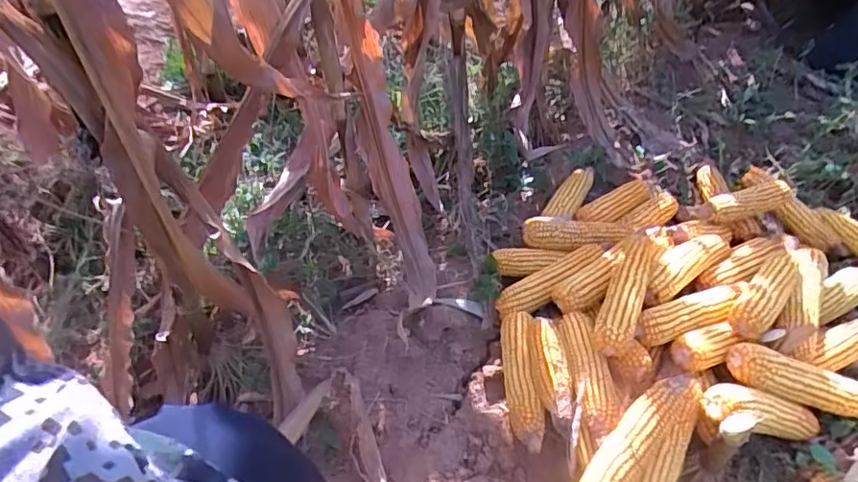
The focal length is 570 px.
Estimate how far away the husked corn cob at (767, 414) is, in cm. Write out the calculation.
Edges: (700, 401), (820, 427)
Actual size ≈ 16.4 cm
Size in the image = √((820 - 700)² + (427 - 401)²) = 123 px
Depth = focal length · actual size / size in the image = 570 · 16.4 / 123 = 76.0 cm
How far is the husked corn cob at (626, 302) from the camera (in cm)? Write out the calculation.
Edges: (642, 231), (606, 356)
Actual size ≈ 18.9 cm
Size in the image = √((642 - 606)² + (356 - 231)²) = 130 px
Depth = focal length · actual size / size in the image = 570 · 18.9 / 130 = 82.9 cm
